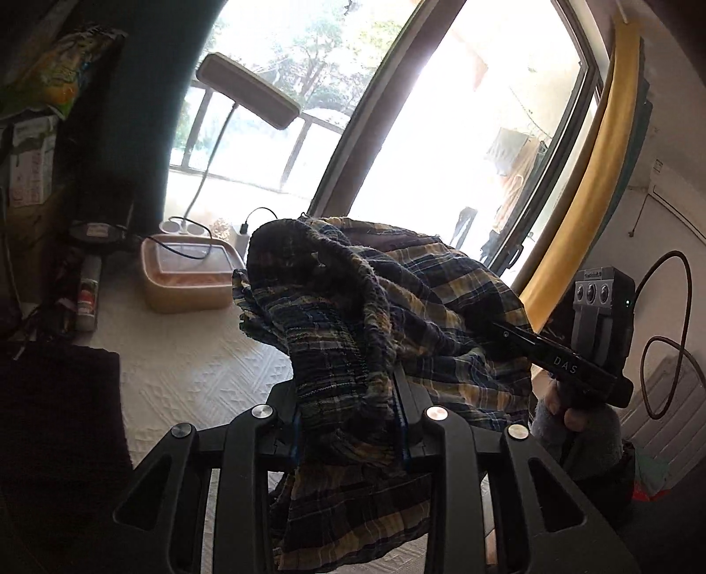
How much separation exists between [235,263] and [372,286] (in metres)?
0.355

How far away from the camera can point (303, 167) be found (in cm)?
55.4

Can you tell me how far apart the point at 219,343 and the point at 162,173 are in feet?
0.889

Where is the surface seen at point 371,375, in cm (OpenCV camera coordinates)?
(0.8, 2.9, 9.2)

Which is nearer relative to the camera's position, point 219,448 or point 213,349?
point 219,448

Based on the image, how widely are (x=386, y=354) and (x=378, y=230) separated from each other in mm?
93

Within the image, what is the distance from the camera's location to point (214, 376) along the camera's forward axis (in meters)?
0.294

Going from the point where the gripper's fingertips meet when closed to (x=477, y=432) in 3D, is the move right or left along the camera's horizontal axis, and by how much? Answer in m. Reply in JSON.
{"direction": "right", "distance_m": 0.040}

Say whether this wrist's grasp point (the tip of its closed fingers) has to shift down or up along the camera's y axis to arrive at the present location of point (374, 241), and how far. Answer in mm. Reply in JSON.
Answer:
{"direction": "up", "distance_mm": 66}

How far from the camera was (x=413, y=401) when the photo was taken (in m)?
0.084

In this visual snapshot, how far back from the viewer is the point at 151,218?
33.4 centimetres

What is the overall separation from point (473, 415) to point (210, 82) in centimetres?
40.8

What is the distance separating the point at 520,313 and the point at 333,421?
0.176m

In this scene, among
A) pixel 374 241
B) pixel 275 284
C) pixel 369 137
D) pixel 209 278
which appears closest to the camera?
pixel 275 284

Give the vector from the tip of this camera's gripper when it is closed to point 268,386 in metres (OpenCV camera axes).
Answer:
(-0.104, 0.086, 0.194)

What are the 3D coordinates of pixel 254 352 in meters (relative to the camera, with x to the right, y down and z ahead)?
(-0.134, 0.083, 0.360)

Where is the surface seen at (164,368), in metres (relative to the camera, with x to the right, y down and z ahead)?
(-0.222, 0.090, 0.260)

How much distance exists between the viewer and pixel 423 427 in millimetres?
72

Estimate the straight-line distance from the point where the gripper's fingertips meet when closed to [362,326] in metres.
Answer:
0.033

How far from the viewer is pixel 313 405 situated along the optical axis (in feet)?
0.285

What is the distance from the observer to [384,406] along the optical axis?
85 millimetres

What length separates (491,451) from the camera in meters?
0.060

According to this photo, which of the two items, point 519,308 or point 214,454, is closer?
point 214,454

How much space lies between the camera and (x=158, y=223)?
355mm

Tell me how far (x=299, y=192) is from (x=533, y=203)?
85.3cm

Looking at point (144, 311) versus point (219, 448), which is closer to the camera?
point (219, 448)

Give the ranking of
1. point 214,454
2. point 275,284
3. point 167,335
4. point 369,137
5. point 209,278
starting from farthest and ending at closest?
point 369,137
point 209,278
point 167,335
point 275,284
point 214,454
